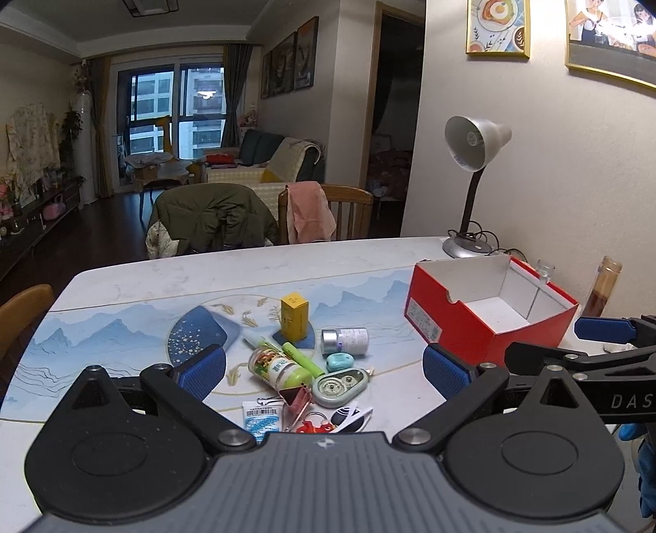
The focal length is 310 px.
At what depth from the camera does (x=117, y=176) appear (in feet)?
13.025

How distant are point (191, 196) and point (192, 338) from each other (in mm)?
1015

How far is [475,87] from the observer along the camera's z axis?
93.2 cm

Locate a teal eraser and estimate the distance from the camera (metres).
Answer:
[339,362], 0.430 metres

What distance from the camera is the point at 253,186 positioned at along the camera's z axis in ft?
7.021

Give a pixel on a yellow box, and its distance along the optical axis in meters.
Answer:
[294, 315], 0.462 meters

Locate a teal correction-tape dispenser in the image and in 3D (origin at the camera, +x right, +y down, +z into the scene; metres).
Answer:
(339, 384), at (0.020, 0.151, 0.399)

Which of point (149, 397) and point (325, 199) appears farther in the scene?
point (325, 199)

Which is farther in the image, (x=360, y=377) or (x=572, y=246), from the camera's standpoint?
(x=572, y=246)

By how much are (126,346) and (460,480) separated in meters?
0.531

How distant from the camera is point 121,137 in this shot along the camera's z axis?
3764 millimetres

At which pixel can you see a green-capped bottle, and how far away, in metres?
[279,367], 0.379 metres

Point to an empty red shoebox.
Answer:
(488, 316)

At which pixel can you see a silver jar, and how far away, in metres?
(345, 341), 0.450 metres

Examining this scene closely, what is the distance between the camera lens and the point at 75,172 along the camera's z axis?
321.5cm

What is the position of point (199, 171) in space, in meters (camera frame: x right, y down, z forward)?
(-1.574, -1.285, 3.506)

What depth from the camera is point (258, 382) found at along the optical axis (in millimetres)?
407

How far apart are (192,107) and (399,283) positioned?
4851 millimetres

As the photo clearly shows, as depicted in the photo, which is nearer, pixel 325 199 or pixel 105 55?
pixel 325 199

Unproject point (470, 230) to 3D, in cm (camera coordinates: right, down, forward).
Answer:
(58.6, -17.4, 113.1)

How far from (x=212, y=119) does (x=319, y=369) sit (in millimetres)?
4986

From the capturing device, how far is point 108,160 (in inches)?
144.94

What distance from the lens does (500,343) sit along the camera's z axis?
36.8 cm
